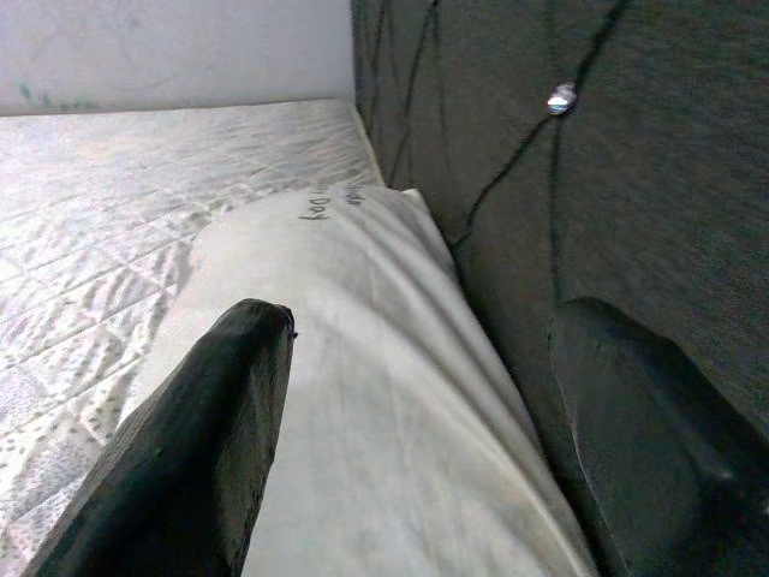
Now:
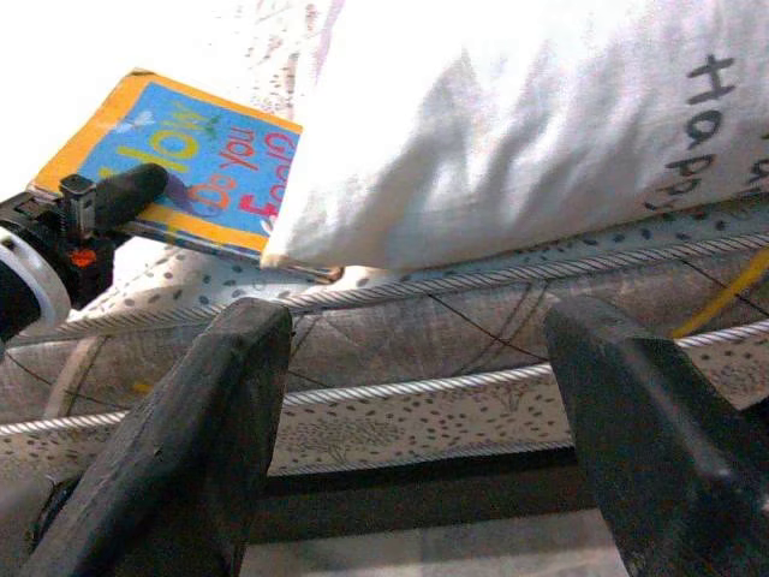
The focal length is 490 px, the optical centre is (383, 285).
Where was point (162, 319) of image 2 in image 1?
out of view
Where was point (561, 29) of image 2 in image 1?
out of view
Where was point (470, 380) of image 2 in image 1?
out of view
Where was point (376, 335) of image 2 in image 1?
out of view
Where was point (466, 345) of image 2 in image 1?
out of view
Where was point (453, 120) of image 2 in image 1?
out of view
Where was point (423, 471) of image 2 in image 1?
out of view
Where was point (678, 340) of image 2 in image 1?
out of view
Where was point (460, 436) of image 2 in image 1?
out of view
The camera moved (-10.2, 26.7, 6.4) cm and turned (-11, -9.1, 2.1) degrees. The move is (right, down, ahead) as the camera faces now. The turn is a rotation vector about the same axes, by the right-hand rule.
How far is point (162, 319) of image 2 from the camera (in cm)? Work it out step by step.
In image 1: out of view, so can't triangulate
Depth ~ 31.7 cm
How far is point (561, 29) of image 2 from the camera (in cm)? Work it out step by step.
In image 1: out of view, so can't triangulate
Depth ~ 21.9 cm
